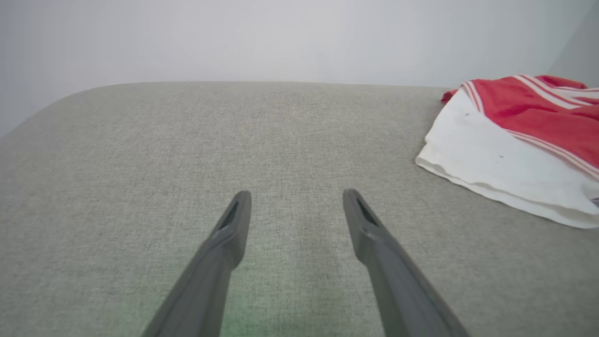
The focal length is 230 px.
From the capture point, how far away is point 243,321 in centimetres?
11.5

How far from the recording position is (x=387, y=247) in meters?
0.071

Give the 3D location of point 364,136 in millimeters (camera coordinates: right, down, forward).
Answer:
(65, -24, 225)

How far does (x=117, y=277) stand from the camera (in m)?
0.127

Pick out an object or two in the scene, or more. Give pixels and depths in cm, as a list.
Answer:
- garment [514,135]: 21.8 cm

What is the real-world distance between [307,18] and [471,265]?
465mm

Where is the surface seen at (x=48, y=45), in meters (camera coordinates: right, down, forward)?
(-0.478, -0.223, 0.414)

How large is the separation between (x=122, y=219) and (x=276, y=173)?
0.111m

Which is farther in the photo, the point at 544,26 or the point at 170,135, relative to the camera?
the point at 544,26

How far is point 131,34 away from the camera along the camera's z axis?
1.401ft

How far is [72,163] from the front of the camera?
0.197 metres

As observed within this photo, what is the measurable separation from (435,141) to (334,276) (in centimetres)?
16.8

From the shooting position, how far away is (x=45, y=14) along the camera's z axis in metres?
0.381

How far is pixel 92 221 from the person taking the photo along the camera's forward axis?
153mm

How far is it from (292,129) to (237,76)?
0.325 m

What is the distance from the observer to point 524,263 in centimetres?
13.8

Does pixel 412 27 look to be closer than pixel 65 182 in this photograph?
No

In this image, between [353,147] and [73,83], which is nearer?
[353,147]
